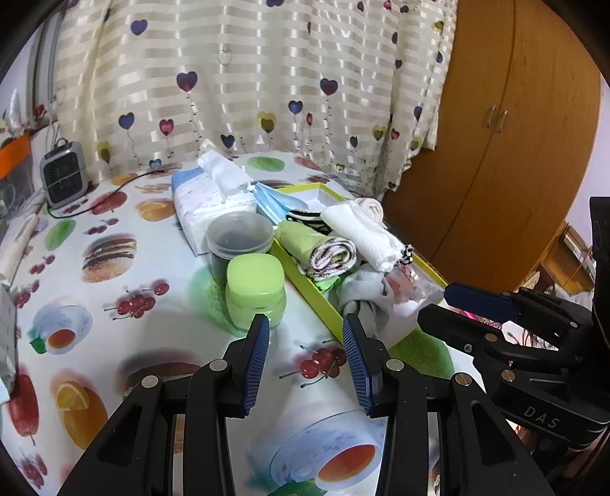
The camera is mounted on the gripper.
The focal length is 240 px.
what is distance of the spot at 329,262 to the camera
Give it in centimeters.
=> About 22.1 centimeters
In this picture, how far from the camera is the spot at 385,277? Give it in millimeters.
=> About 250 millimeters
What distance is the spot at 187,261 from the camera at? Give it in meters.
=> About 0.263 meters
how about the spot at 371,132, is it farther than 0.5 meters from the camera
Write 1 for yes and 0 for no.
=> 1
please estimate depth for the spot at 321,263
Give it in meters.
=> About 0.215 meters
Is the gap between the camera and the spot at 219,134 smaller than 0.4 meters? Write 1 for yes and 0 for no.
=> 0
